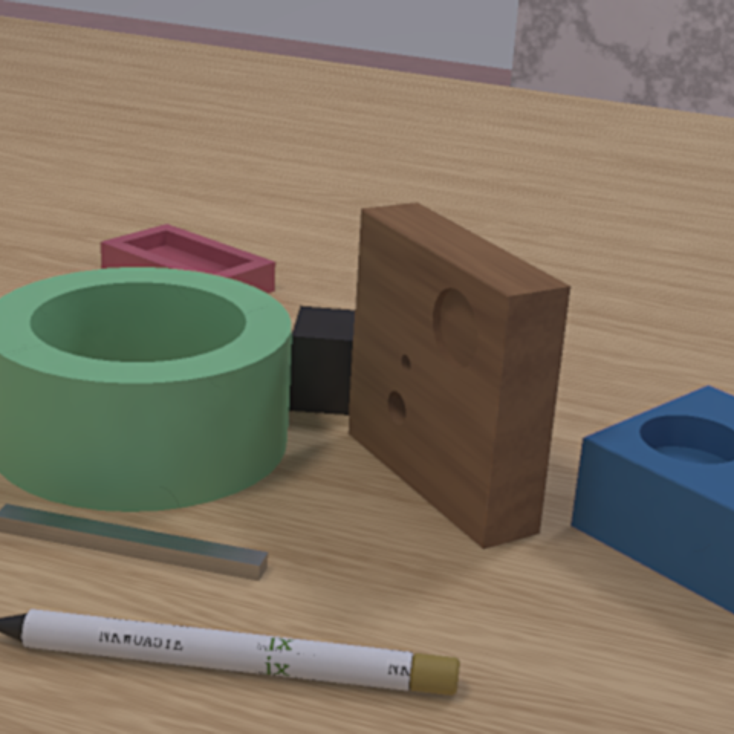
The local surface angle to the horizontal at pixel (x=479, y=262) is 0°.
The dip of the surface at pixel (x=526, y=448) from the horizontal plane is 90°.
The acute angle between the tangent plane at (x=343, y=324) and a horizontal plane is 0°.
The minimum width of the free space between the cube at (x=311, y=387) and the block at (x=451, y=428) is 0.9 cm.
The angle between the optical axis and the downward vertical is 66°.
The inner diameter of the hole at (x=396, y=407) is 1.3 cm.
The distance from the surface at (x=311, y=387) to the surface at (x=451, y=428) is 9.4 cm.
